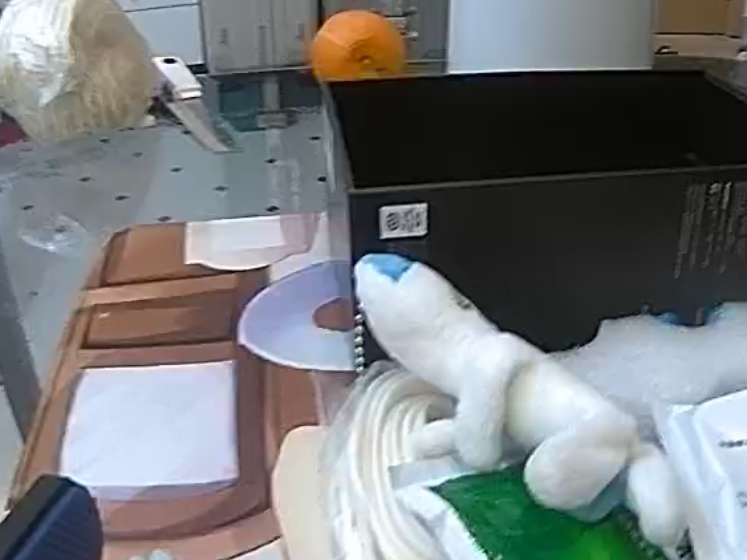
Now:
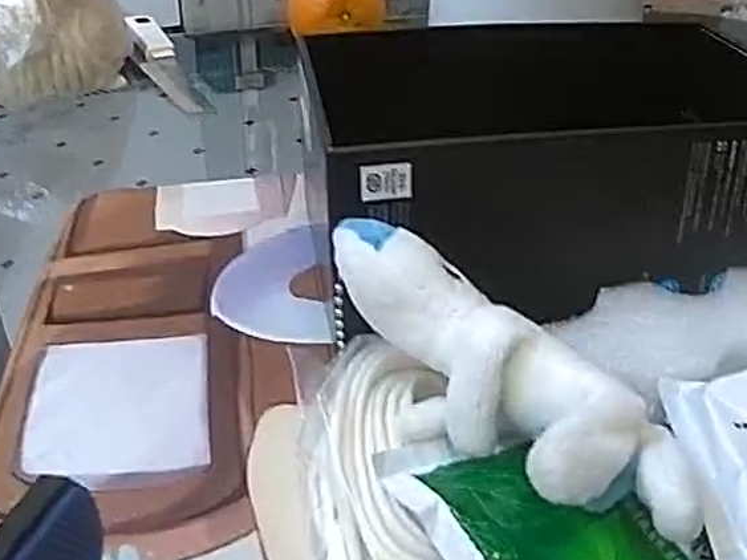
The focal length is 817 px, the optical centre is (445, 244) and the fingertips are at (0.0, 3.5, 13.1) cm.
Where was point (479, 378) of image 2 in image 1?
[486, 400]
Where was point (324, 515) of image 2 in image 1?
[342, 523]
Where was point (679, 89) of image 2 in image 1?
[683, 133]
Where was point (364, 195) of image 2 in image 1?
[383, 233]
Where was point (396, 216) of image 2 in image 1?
[413, 252]
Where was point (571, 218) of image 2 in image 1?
[579, 254]
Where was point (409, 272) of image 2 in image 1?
[424, 304]
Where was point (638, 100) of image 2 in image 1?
[642, 144]
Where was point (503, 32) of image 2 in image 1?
[516, 79]
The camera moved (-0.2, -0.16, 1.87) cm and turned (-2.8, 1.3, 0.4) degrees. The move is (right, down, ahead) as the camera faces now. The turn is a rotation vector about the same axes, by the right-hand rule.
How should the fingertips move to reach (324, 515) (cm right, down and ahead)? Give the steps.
Match in image 1: (342, 523)
Lens distortion: small
With the camera's turn undone = (342, 523) rotated by (2.8, -1.3, -0.4) degrees = (327, 481)
Shift in y = 481 - 515 = -34 px
Pixels from centre = 481 - 244 = 237 px
Depth = (focal length × move down - pixels from centre × move ahead) / shift = (817 × (-0.16) - 237 × 1.87) / (-34) = (-130.72 - 443.19) / (-34) = -573.91 / (-34) = 16.9 cm
Right of the camera ≈ -2.6 cm
Down from the camera ≈ 5.9 cm
Offset = (right, down, depth) - fingertips = (-2.6, 5.9, 16.9) - (0.0, 3.5, 13.1) = (-2.6, 2.4, 3.8) cm
Between the fingers? no
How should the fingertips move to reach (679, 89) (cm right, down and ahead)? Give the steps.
Match in image 1: (683, 133)
Lens distortion: too large to triangulate
Depth by eye ≈ 34.4 cm
Right of the camera ≈ 10.3 cm
Down from the camera ≈ -6.8 cm
Offset = (right, down, depth) - fingertips = (10.3, -6.8, 34.4) - (0.0, 3.5, 13.1) = (10.3, -10.3, 21.3) cm
Between the fingers? no
